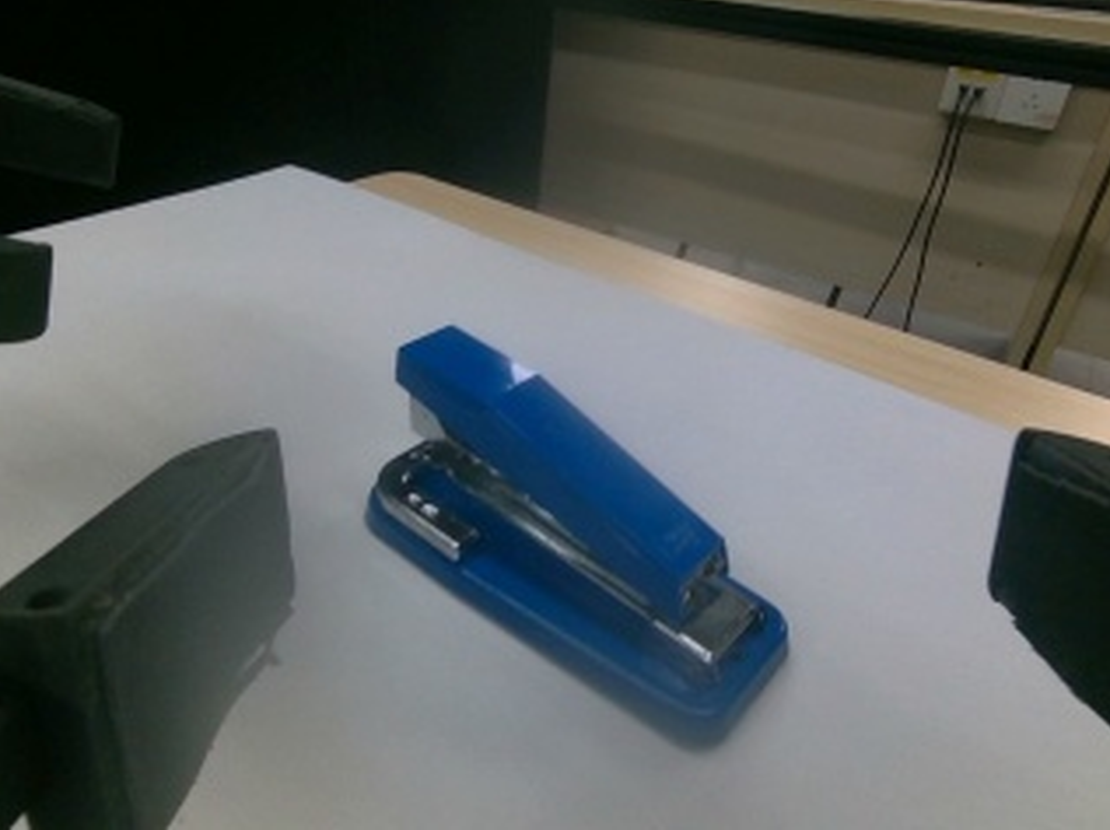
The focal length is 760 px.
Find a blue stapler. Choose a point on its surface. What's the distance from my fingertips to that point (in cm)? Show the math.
Where the fingertips would meet: at (629, 466), depth: about 11.2 cm
Blue stapler: at (516, 506), depth: about 22.2 cm
Ahead = object depth - fingertip depth = 22.2 - 11.2 = 11.0 cm
Right of the fingertips: about -2.4 cm
Down from the fingertips: about 2.0 cm
Distance = sqrt(ahead^2 + right^2 + down^2) = sqrt(11.0^2 + (-2.4)^2 + 2.0^2) = 11.4 cm
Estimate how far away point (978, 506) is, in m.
0.268
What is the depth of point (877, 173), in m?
1.292
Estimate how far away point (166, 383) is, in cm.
31.0
